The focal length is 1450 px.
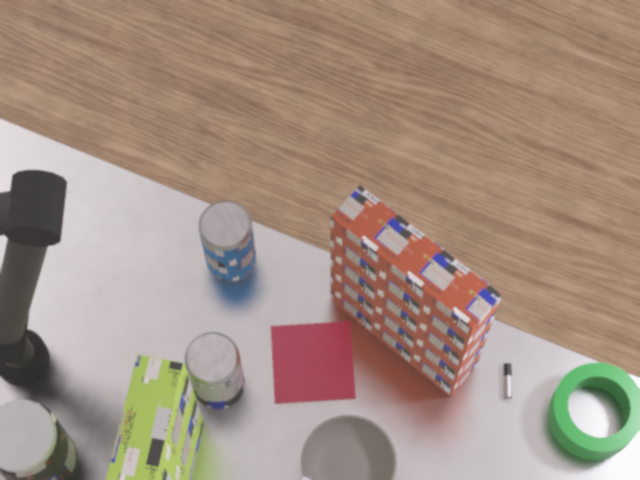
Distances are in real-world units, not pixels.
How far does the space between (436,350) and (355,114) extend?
1.161 m

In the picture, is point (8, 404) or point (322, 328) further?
point (322, 328)

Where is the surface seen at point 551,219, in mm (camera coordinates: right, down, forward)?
(435, -39, 2724)

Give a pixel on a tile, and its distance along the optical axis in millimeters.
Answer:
(312, 362), 1833 millimeters

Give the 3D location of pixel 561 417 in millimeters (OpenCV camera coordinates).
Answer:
(293, 216, 1759)

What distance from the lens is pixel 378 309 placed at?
1.744 metres

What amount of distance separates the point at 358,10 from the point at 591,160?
0.550 metres

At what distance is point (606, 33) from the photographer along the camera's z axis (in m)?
2.864

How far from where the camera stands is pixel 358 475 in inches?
70.07

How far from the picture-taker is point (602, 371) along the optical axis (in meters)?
1.780

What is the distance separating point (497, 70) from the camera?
2.836 metres

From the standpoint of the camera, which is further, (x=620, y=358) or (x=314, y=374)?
(x=620, y=358)

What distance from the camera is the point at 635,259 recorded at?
2.694 m

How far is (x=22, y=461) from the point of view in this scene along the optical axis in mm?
1641

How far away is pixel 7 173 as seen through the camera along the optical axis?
76.03 inches

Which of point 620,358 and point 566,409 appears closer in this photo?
point 566,409

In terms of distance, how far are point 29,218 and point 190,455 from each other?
0.517 metres

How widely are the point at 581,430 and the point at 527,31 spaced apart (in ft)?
4.229

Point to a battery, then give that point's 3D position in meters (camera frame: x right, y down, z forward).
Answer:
(507, 380), at (0.235, 0.176, 1.815)
